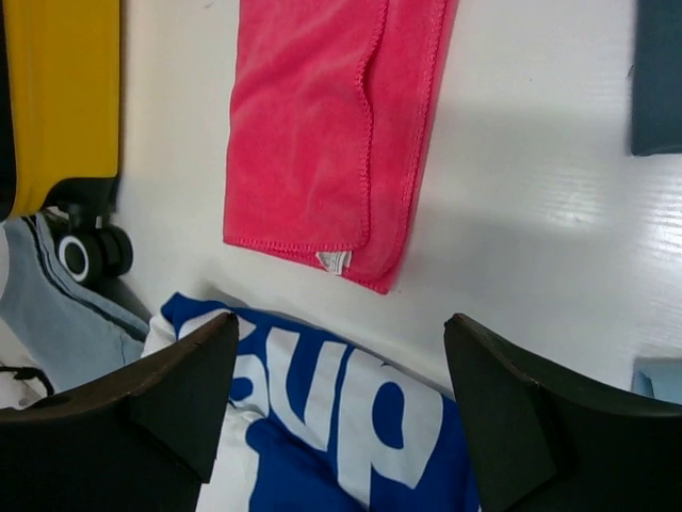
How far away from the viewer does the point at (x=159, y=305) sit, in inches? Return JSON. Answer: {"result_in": 17}
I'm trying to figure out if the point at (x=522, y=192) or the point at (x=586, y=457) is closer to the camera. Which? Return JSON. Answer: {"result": "point at (x=586, y=457)"}
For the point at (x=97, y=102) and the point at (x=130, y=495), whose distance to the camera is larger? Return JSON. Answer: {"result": "point at (x=97, y=102)"}
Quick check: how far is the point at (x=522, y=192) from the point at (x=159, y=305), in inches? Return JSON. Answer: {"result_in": 14}
